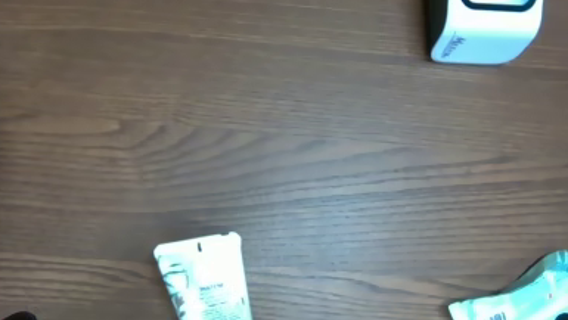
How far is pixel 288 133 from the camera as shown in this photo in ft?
1.468

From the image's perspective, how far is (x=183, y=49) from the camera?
0.458 m

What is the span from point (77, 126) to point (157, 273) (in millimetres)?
151

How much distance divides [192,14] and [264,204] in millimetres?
199

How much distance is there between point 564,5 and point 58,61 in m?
0.518

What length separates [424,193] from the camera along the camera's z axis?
444 millimetres

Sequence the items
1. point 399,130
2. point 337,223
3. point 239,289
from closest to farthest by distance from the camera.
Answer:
point 239,289 < point 337,223 < point 399,130

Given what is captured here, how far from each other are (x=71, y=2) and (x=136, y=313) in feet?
0.973

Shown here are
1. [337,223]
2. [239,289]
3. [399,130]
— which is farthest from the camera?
[399,130]

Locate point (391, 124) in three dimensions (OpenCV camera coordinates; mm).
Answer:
(103, -34, 459)

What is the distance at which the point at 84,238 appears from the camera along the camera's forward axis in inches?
16.05

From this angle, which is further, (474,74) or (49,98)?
(474,74)

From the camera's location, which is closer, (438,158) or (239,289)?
(239,289)

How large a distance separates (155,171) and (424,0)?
1.048ft

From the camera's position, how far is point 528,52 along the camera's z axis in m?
0.492

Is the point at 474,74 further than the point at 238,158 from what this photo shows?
Yes

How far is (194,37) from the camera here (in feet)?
1.517

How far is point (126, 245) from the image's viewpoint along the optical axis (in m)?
0.409

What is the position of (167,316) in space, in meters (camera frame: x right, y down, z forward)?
(-0.098, 0.131, 0.398)

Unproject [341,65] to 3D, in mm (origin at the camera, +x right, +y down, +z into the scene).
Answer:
(56, -92, 469)

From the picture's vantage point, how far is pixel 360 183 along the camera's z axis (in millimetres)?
441

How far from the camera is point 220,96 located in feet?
1.476

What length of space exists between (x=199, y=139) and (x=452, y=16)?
0.251 metres
